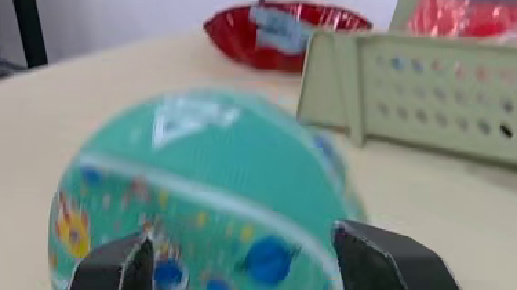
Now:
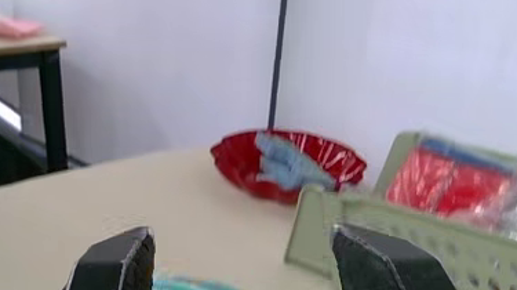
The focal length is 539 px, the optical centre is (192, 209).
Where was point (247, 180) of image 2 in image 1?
[245, 52]
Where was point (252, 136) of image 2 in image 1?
[246, 10]
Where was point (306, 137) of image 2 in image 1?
[302, 6]
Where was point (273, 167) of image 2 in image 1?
[272, 38]
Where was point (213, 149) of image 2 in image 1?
[205, 26]
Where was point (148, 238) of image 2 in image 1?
on the gripper
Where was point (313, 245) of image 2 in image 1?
[326, 97]
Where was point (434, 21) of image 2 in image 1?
out of view
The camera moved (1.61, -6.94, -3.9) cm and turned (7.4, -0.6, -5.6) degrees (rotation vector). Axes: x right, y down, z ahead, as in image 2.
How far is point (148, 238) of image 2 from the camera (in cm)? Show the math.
Match in image 1: it moves with the camera, so can't triangulate
Depth by eye ≈ 9.3 cm
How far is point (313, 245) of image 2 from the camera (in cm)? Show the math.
Match in image 1: (326, 97)
Lens distortion: small
Corrected for the turn = (326, 97) rotated by (-7.4, 0.6, 5.6) degrees = (337, 181)
Disparity in y = 181 − 245 = -64 px
Pixels from centre = 181 − 209 = -28 px
Depth = (focal length × move down − pixels from centre × move ahead) / disparity = (539 × (-6.94) − (-28) × (-3.9)) / (-64) = (-3740.66 − 109.2) / (-64) = -3849.86 / (-64) = 60.2 cm
